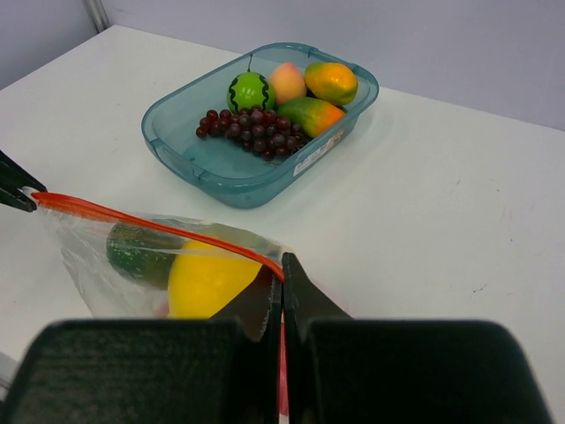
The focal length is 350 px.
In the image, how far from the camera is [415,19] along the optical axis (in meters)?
0.603

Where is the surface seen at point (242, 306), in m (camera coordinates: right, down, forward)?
(-0.011, 0.023, 0.087)

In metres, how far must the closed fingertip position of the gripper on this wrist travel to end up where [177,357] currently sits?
0.118

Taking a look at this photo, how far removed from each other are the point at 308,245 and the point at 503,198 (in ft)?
1.051

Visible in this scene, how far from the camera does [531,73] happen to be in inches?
23.23

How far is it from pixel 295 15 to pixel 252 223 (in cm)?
45.6

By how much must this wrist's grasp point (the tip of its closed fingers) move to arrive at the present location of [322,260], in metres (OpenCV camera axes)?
(0.050, 0.039, 0.309)

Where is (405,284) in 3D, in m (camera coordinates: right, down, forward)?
(0.152, 0.087, 0.437)

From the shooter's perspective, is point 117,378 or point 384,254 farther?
point 384,254

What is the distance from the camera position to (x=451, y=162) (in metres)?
0.579

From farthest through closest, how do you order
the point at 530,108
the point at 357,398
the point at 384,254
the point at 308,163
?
the point at 530,108
the point at 308,163
the point at 384,254
the point at 357,398

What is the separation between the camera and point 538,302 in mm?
425

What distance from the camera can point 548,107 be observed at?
617 mm

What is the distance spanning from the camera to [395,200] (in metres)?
0.525

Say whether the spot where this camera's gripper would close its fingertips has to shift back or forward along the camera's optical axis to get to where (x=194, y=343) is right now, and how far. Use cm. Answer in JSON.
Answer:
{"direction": "back", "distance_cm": 11.6}

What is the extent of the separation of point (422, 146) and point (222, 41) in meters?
0.517

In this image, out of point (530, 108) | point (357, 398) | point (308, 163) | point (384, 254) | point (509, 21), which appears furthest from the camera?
point (530, 108)

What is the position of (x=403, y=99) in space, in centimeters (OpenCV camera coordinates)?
(23.7, -23.4, 69.2)

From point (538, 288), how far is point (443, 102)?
1.338 ft

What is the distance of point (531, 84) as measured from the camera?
60.2 centimetres

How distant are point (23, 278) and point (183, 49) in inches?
24.08

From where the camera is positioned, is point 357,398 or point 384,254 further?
point 384,254

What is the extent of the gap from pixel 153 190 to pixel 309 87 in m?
0.323

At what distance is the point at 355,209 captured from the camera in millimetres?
512

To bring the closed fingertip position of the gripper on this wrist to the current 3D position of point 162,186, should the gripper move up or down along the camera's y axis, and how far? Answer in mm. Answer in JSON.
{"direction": "up", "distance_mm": 64}

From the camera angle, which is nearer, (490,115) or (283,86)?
(283,86)

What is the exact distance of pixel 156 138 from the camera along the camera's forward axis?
0.480 meters
